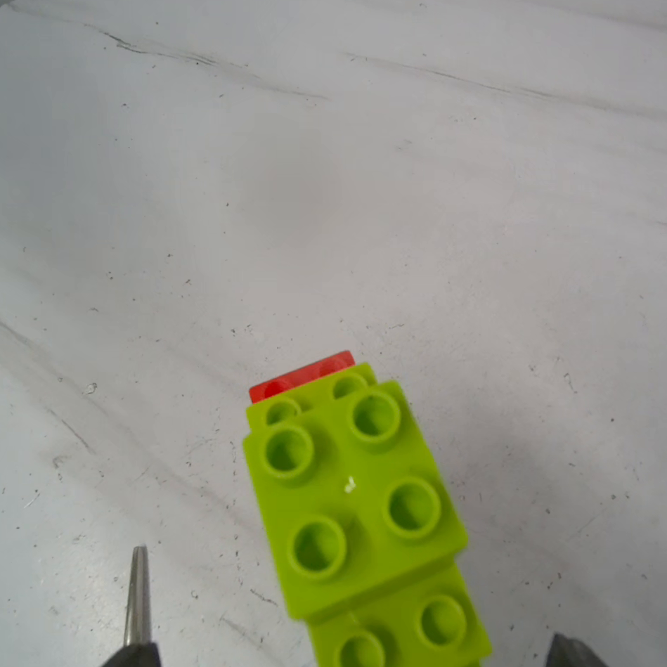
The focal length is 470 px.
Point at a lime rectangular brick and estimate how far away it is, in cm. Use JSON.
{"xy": [350, 492], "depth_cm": 8.8}
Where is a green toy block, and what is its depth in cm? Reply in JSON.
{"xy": [411, 635], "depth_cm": 8.7}
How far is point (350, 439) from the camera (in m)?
0.091
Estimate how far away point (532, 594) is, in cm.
19.4
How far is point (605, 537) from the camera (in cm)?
20.1
